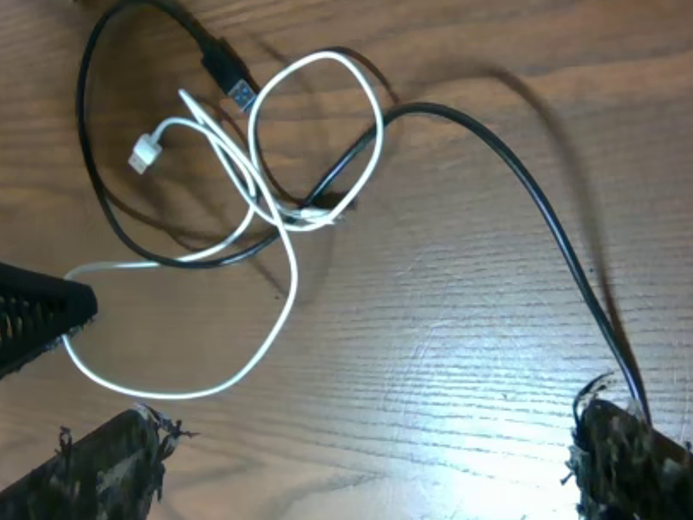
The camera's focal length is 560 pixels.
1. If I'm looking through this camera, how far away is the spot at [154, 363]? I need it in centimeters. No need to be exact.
Approximately 38cm.
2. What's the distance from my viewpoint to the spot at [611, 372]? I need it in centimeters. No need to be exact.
About 25cm from the camera.
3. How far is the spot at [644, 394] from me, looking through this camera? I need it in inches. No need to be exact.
Around 10in.
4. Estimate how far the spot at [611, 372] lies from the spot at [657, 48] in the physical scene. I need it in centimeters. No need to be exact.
Estimated: 14cm.
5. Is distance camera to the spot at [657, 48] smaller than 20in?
yes
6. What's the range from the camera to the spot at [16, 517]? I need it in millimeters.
Looks like 64mm.
